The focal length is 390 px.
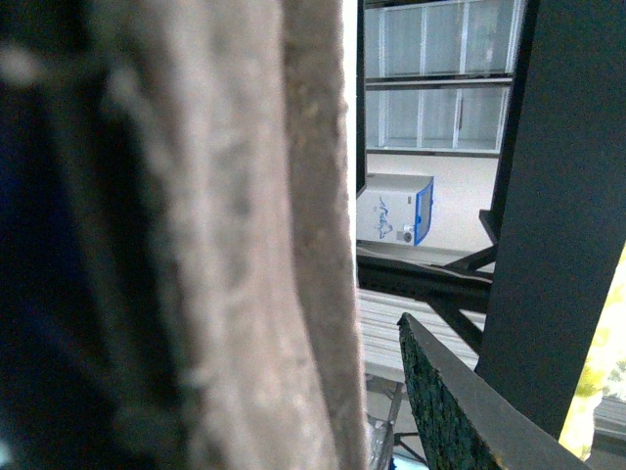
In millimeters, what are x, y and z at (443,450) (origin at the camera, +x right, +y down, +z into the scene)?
(26, 42, 77)

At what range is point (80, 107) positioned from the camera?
0.061m

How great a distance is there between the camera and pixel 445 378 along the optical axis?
7.6 centimetres

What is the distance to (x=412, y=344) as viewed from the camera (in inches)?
3.60

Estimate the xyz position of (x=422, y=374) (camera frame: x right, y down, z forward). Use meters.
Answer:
(0.024, 0.030, 0.086)

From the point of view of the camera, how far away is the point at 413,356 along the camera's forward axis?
0.091 meters

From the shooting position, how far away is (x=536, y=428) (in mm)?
65

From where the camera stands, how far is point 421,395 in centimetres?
8.7

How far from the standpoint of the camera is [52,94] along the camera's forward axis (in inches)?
2.36

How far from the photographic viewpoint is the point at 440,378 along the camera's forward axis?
3.00 inches

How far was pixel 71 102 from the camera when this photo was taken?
0.061 metres
